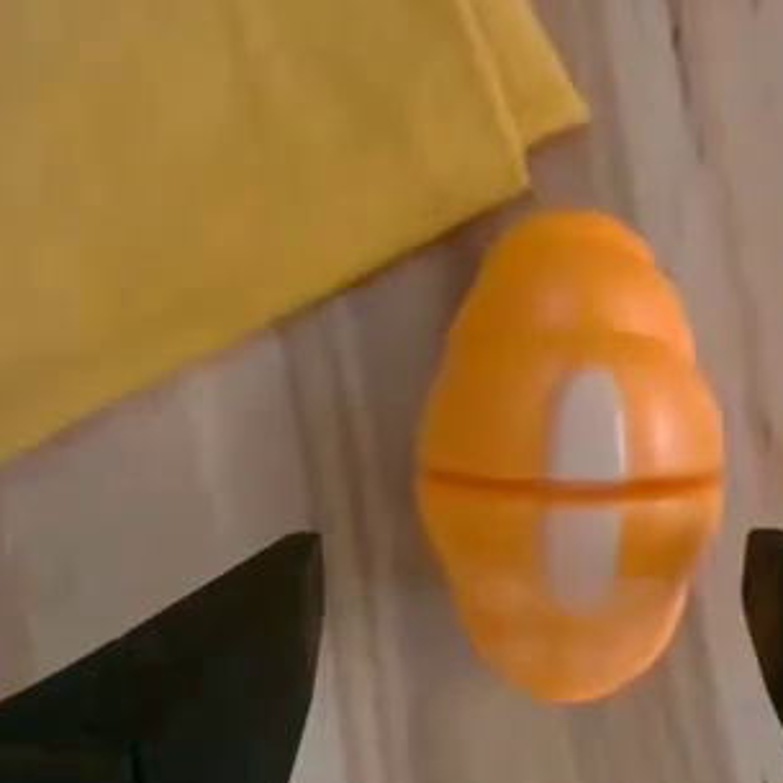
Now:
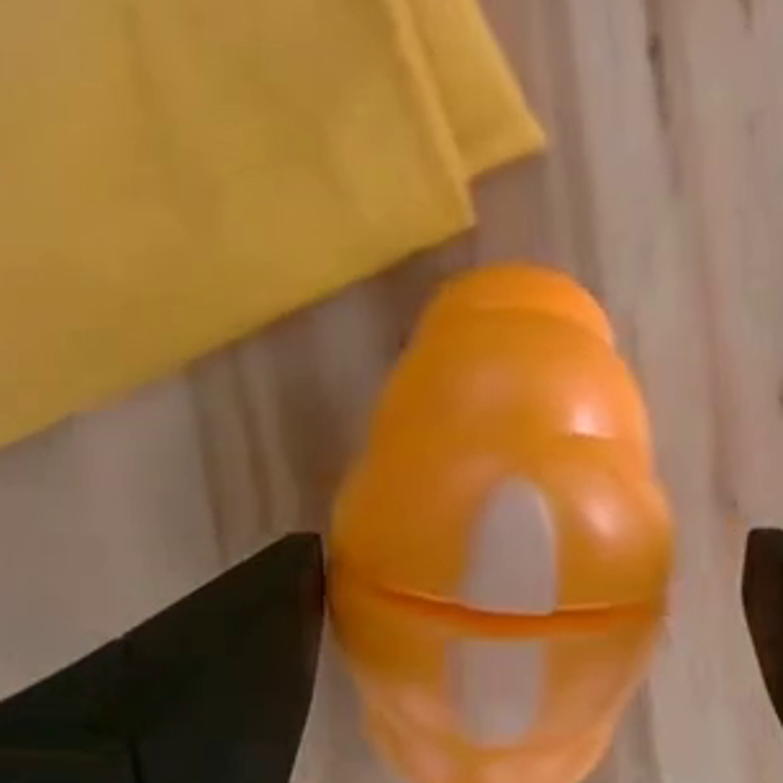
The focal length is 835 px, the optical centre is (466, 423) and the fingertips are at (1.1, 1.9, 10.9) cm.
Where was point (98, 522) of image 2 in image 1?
[201, 476]
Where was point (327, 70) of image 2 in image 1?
[401, 52]
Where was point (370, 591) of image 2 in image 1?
[458, 485]
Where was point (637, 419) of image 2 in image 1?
[685, 333]
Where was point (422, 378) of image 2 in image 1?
[494, 295]
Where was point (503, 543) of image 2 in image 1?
[578, 422]
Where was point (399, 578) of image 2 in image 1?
[484, 467]
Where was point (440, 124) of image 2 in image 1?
[497, 92]
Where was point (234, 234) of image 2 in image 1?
[326, 201]
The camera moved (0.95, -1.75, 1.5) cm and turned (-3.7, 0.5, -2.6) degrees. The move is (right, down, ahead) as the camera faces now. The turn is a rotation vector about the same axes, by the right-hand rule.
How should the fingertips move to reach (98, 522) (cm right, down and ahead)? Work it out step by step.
In image 1: (201, 476)
Lens distortion: small
Without the rotation = (201, 476) rotated by (3.7, -0.5, 2.6) degrees = (192, 410)
Shift in y = 410 − 522 = -112 px
Pixels from centre = 410 − 423 = -13 px
Depth = (focal length × move down − pixels from centre × move ahead) ÷ shift = (835 × (-1.75) − (-13) × 1.5) ÷ (-112) = (-1461.25 − (-19.5)) ÷ (-112) = -1441.75 ÷ (-112) = 12.9 cm
Right of the camera = (x − centre x) × depth ÷ focal length = (98 − 466) × 12.9 ÷ 835 = -5.7 cm
Down from the camera = (y − centre y) × depth ÷ focal length = (522 − 423) × 12.9 ÷ 835 = 1.5 cm
From the fingertips = (right, down, depth) − fingertips = (-5.7, 1.5, 12.9) − (1.1, 1.9, 10.9) = (-6.8, -0.4, 2.0) cm
Between the fingers? no
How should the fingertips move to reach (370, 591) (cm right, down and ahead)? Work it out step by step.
In image 1: (458, 485)
Lens distortion: small
Without the rotation = (458, 485) rotated by (3.7, -0.5, 2.6) degrees = (449, 430)
Shift in y = 430 − 591 = -161 px
Pixels from centre = 430 − 423 = 7 px
Depth = (focal length × move down − pixels from centre × move ahead) ÷ shift = (835 × (-1.75) − 7 × 1.5) ÷ (-161) = (-1461.25 − 10.5) ÷ (-161) = -1471.75 ÷ (-161) = 9.1 cm
Right of the camera = (x − centre x) × depth ÷ focal length = (370 − 466) × 9.1 ÷ 835 = -1.0 cm
Down from the camera = (y − centre y) × depth ÷ focal length = (591 − 423) × 9.1 ÷ 835 = 1.8 cm
From the fingertips = (right, down, depth) − fingertips = (-1.0, 1.8, 9.1) − (1.1, 1.9, 10.9) = (-2.1, -0.1, -1.8) cm
Between the fingers? maybe
